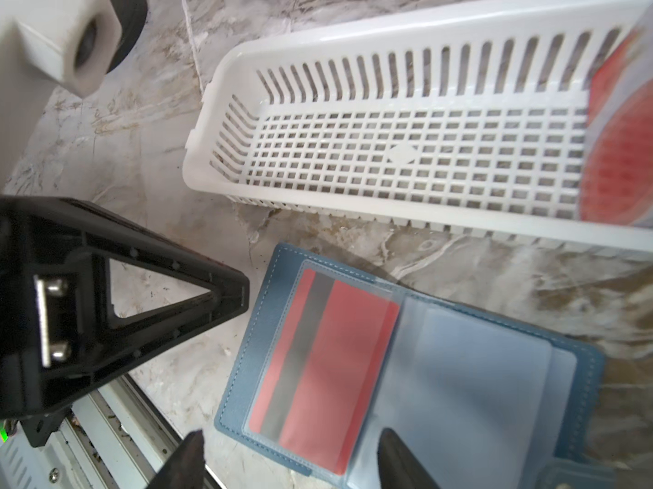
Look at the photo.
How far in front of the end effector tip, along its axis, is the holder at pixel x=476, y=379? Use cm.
approx. 4.2 centimeters
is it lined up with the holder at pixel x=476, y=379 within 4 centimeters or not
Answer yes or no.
no
